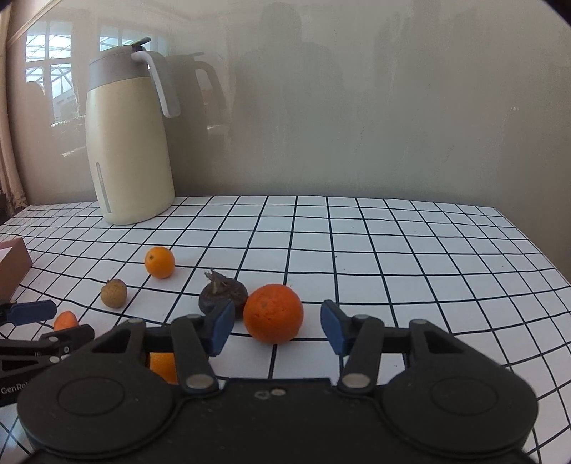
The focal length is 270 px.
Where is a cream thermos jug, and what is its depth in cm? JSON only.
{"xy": [127, 152], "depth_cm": 31.4}
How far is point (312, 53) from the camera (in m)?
0.333
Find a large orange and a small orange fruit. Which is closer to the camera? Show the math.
Large orange: at (272, 309), depth ≈ 17.3 cm
Small orange fruit: at (159, 260), depth ≈ 23.9 cm
Compare the depths: 17.3 < 23.9
Answer: large orange
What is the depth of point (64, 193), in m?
0.513
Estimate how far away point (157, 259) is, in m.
0.237
